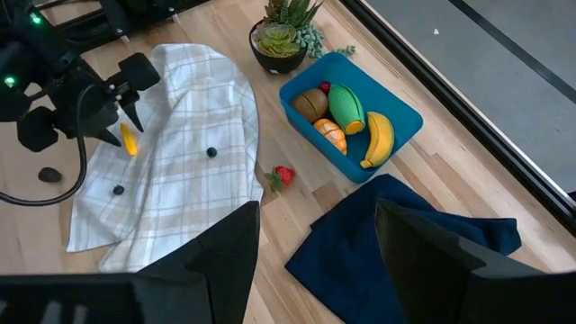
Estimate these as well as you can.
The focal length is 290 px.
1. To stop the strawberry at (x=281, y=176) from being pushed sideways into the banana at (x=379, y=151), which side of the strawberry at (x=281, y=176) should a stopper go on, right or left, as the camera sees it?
right
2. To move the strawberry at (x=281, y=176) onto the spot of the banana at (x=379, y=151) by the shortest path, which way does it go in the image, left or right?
right
